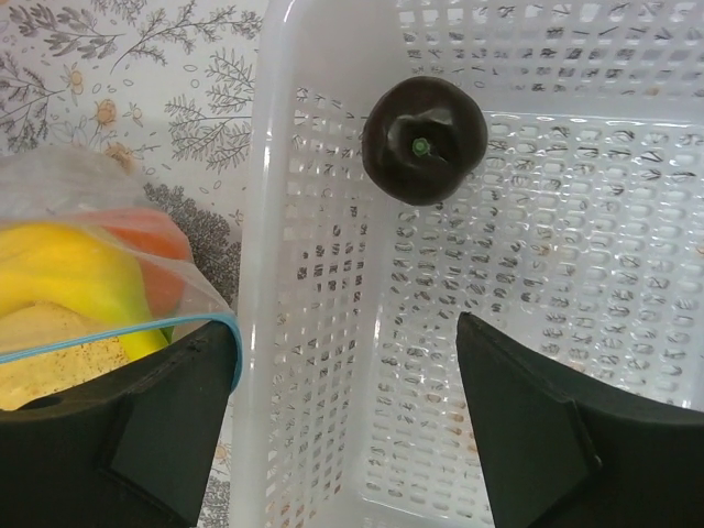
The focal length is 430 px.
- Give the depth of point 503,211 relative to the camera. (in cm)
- Roughly 25.3 cm.
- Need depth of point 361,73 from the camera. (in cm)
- Roughly 21.4 cm.
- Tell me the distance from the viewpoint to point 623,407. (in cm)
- Roughly 7.1 cm.
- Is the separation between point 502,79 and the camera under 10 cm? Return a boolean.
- False
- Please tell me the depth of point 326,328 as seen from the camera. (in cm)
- Roughly 24.6 cm.
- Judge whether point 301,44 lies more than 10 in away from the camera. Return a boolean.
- False
